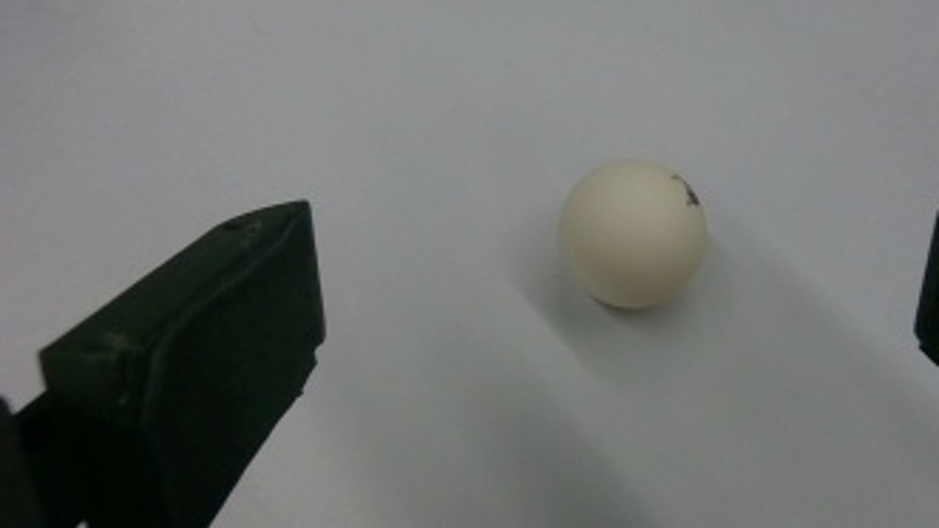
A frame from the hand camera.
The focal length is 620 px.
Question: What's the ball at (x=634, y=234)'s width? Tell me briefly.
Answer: Best guess: 3.8 cm.

